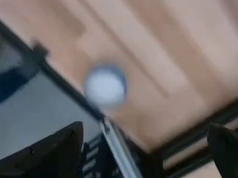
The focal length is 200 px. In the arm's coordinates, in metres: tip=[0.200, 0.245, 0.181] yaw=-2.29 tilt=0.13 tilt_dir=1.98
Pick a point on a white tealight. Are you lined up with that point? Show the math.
White tealight: pixel (106, 85)
Spot straight below the gripper: (143, 47)
Gap right in the image ~ -0.050 m
Gap up in the image ~ -0.043 m
Image right, in the arm's axes = (cos(yaw), sin(yaw)) = (cos(-2.29), sin(-2.29)) = (-0.659, -0.752)
Image up, in the arm's axes = (-sin(yaw), cos(yaw)) = (0.752, -0.659)
Move = gap right * image right + gap up * image up = -0.050 * (-0.659, -0.752) + (-0.043) * (0.752, -0.659) = (0.001, 0.066) m
Target = tip + move = (0.200, 0.245) + (0.001, 0.066) = (0.201, 0.311) m
Distance to move = sqrt(0.001**2 + 0.066**2) = 0.066 m
Lined up (within 0.02 m)? 0.066 >= 0.02, so no
